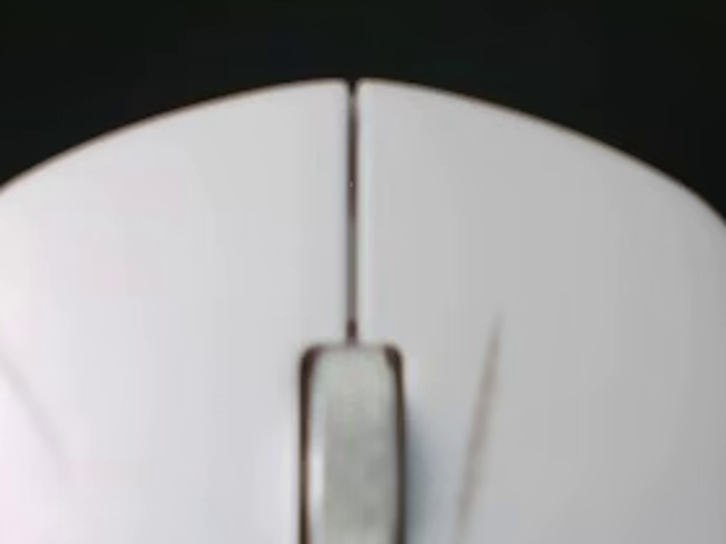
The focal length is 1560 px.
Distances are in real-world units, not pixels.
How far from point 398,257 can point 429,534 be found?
0.018m

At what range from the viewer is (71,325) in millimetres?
103

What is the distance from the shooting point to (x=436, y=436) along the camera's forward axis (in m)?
0.101

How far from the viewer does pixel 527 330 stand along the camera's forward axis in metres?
0.104

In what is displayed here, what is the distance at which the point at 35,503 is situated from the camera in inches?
3.92

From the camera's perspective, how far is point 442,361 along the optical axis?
0.335 ft

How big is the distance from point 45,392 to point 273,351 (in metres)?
0.015

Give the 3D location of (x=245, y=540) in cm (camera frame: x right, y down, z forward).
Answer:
(-0.7, 1.7, 9.9)

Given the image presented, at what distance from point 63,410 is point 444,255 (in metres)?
0.027

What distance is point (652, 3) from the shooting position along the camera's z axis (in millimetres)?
147

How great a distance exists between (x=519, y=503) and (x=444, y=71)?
61 millimetres

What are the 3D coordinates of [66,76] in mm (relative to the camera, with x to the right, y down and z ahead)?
(-30, -20, 154)

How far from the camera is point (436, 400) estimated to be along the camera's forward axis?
0.101 m

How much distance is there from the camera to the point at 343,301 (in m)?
0.102

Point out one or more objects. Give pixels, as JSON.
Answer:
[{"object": "mouse", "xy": [348, 488]}]
